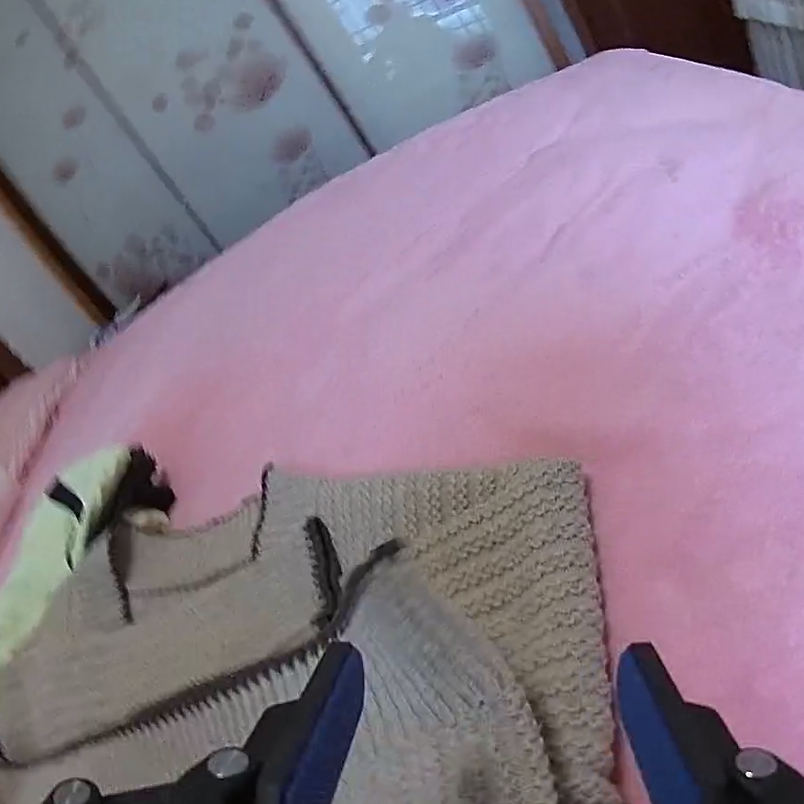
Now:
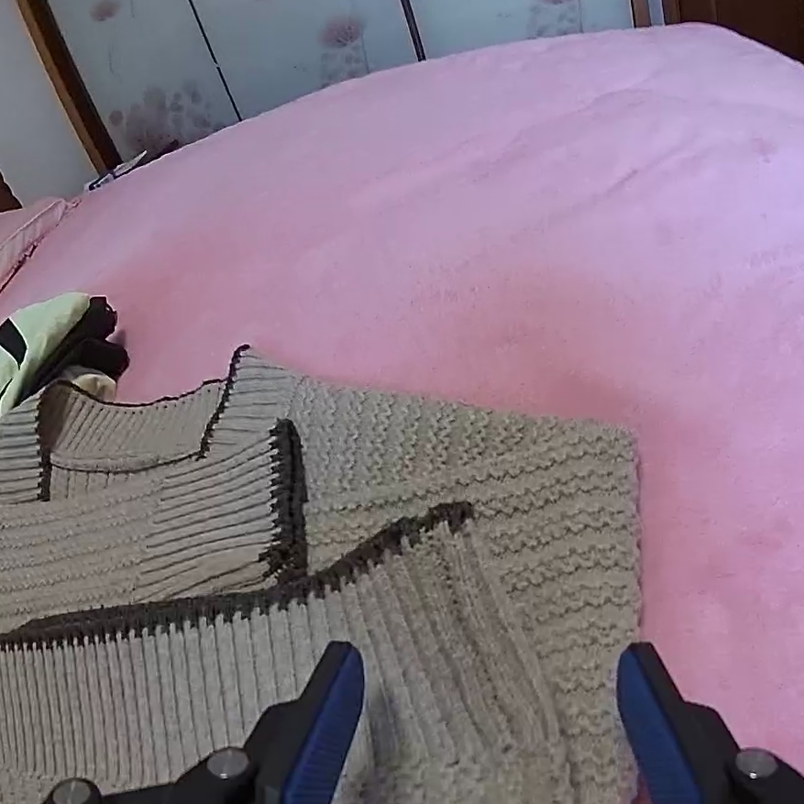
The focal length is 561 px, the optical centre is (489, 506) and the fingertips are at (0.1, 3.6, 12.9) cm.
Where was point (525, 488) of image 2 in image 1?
[498, 524]
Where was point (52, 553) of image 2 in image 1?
[144, 661]
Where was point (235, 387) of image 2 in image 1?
[269, 499]
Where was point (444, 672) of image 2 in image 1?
[426, 660]
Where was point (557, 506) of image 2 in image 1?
[522, 532]
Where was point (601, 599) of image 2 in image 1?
[562, 592]
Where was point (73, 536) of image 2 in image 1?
[160, 644]
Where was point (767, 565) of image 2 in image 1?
[701, 535]
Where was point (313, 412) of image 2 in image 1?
[333, 506]
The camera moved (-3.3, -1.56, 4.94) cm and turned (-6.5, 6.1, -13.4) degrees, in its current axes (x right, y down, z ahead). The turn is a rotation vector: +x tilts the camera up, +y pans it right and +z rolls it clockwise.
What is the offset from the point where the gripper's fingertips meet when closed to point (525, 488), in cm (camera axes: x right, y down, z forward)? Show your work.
Same point in image 1: (498, 524)
Lens distortion: small
Without the rotation = (498, 524) rotated by (6.5, -6.1, 13.4) degrees = (442, 455)
Shift in x = 442 − 525 = -83 px
Pixels from centre = 442 − 489 = -47 px
Depth = (focal length × move right − pixels from centre × move ahead) ÷ shift = (561 × (-3.3) − (-47) × 4.94) ÷ (-83) = (-1851.3 − (-232.18)) ÷ (-83) = -1619.12 ÷ (-83) = 19.5 cm
Right of the camera = (x − centre x) × depth ÷ focal length = (525 − 489) × 19.5 ÷ 561 = 1.3 cm
Down from the camera = (y − centre y) × depth ÷ focal length = (488 − 506) × 19.5 ÷ 561 = -0.6 cm
Offset = (right, down, depth) − fingertips = (1.3, -0.6, 19.5) − (0.1, 3.6, 12.9) = (1.2, -4.2, 6.6) cm
Is that point where the fingertips would close? no
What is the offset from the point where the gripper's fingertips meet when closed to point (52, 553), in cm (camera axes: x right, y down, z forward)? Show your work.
Same point in image 1: (144, 661)
Lens distortion: too large to triangulate
Depth by eye ≈ 23.2 cm
Right of the camera ≈ -23.4 cm
Down from the camera ≈ 2.5 cm
Offset = (right, down, depth) − fingertips = (-23.4, 2.5, 23.2) − (0.1, 3.6, 12.9) = (-23.5, -1.1, 10.3) cm
Is that point where the fingertips would close? no
